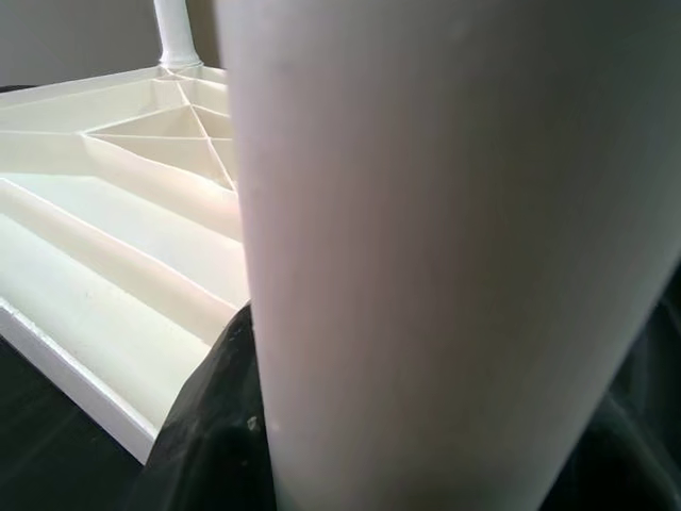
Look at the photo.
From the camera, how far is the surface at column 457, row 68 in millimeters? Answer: 43 millimeters.
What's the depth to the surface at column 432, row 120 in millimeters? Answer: 46 millimeters.
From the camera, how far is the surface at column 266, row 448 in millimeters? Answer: 59 millimeters.
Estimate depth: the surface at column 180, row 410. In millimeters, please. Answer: 61 millimeters.
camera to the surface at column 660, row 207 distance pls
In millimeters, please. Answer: 50 millimeters.
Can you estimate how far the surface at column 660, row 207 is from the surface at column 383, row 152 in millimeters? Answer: 33 millimeters.
